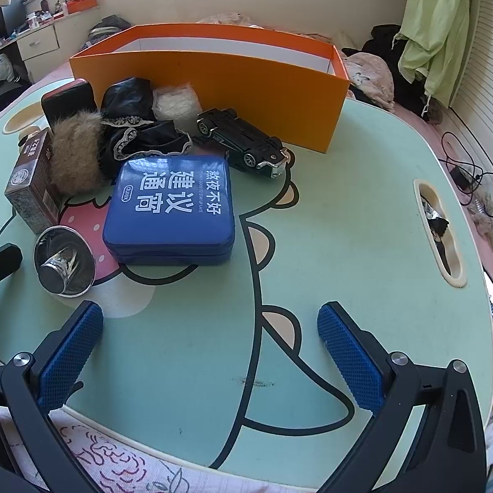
**From the camera's view, to catch the brown fur puff located at (x=75, y=157) before it topples sideways into the black toy car located at (x=243, y=142), put the support on its right or left side?**
right

**Right or left: which direction should I push the blue tin located at (x=171, y=211) to widen its gap from the photo's centre line?**
left

**Which of the brown fur puff located at (x=75, y=157) or the black toy car located at (x=243, y=142) would come nearer the other if slid rightward in the camera's view?**
the brown fur puff

**If the image were rotated by two quarter turns, would the dark case located at (x=67, y=99) sit on the left or right?**
right

